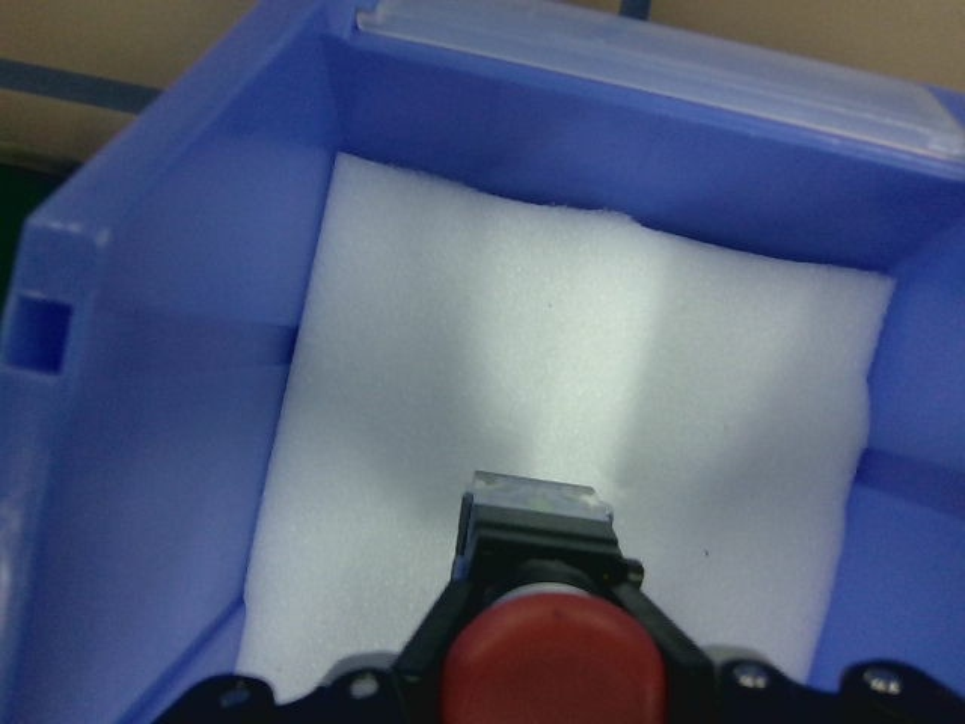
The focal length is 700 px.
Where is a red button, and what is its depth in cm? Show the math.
Location: (545, 656)
Opposite edges: (447, 658), (659, 658)
Apparent size = 659 - 447 = 212 px
Physical size ≈ 3.5 cm
Distance = focal length · physical size / apparent size = 700 · 3.5 / 212 = 11.6 cm
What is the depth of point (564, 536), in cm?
15.3
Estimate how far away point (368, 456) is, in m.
0.21
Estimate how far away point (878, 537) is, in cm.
19.7
